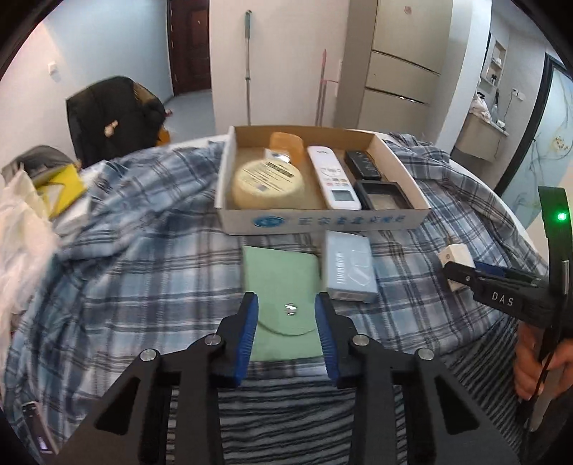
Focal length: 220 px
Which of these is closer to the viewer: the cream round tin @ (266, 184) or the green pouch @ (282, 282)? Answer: the green pouch
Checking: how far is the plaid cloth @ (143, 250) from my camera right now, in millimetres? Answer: 193 mm
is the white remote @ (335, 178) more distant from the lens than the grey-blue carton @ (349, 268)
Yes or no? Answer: yes
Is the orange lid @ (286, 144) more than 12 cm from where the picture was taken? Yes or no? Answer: yes
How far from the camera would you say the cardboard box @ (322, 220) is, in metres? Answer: 0.215 m
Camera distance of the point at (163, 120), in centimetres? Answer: 105.0 cm
